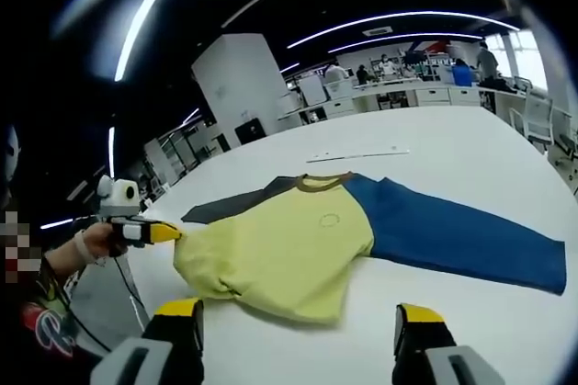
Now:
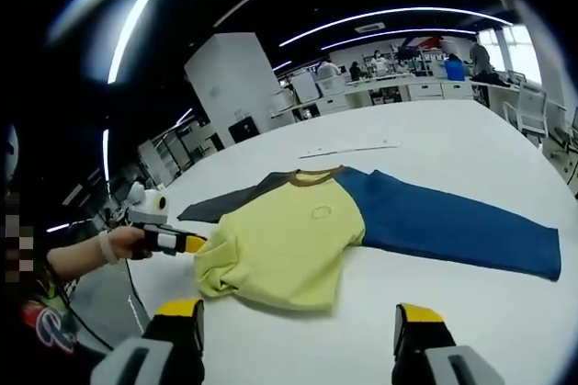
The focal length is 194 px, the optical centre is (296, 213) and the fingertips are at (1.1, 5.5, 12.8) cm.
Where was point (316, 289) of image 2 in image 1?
[322, 300]
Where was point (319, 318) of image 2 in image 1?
[324, 330]
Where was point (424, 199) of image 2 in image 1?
[434, 209]
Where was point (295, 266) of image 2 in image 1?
[301, 275]
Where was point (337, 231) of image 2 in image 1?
[345, 240]
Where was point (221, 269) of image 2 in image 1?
[223, 273]
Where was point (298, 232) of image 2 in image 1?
[304, 239]
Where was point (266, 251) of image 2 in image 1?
[271, 258]
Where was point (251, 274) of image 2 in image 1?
[255, 280]
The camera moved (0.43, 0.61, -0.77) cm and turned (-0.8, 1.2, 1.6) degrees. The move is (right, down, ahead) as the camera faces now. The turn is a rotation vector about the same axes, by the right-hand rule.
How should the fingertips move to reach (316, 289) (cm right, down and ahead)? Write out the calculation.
Match in image 1: (322, 300)
Lens distortion: small
Without the rotation = (322, 300) rotated by (0.8, -1.2, -1.6) degrees = (320, 296)
Shift in y = 296 - 289 = 7 px, too small to triangulate
Depth: about 19.0 cm
Right of the camera: about 2.2 cm
Down from the camera: about 7.9 cm
Offset = (right, down, depth) - fingertips = (2.2, 7.9, 19.0) - (1.1, 5.5, 12.8) = (1.1, 2.4, 6.2) cm
Between the fingers? no
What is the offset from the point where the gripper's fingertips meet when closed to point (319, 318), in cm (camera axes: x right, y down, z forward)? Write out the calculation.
Match in image 1: (324, 330)
Lens distortion: too large to triangulate
Depth: about 17.9 cm
Right of the camera: about 2.4 cm
Down from the camera: about 10.8 cm
Offset = (right, down, depth) - fingertips = (2.4, 10.8, 17.9) - (1.1, 5.5, 12.8) = (1.3, 5.3, 5.1) cm
Between the fingers? no
